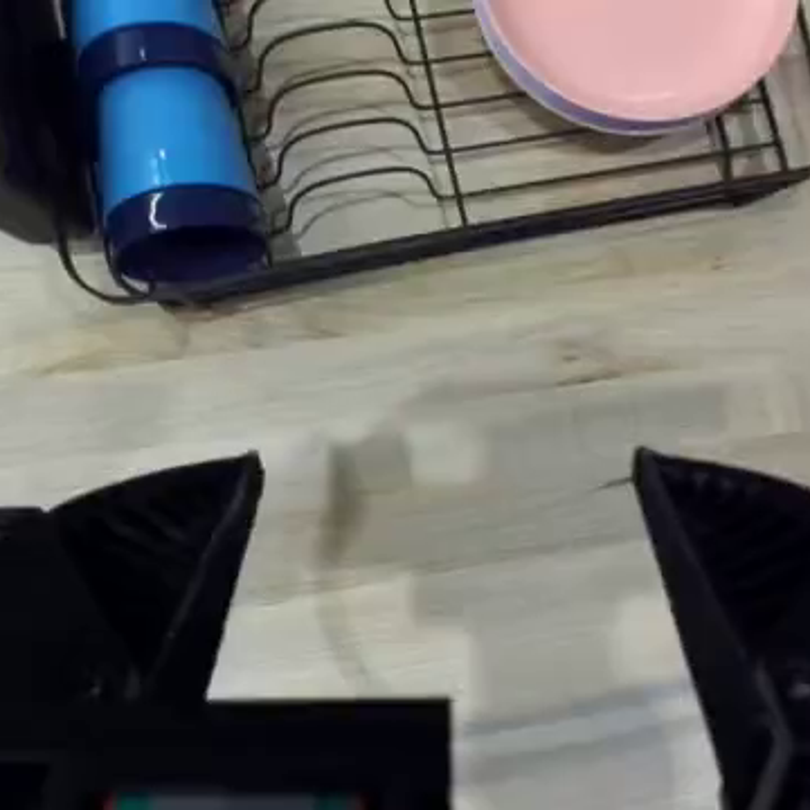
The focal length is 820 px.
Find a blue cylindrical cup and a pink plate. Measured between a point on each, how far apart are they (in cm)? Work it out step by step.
Blue cylindrical cup: pixel (174, 169), depth ≈ 36.9 cm
Pink plate: pixel (644, 59), depth ≈ 44.3 cm
Difference in the image plane ≈ 24.3 cm
Depth difference = 44.3 - 36.9 = 7.4 cm
Straight-line distance = √(difference in the image plane² + depth difference²) = √(24.3² + 7.4²) = 25.4 cm
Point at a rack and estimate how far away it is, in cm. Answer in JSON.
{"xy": [415, 160], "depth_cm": 47.3}
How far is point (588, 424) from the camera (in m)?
0.464
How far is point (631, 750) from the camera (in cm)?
44.4
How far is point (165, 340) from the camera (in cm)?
45.2
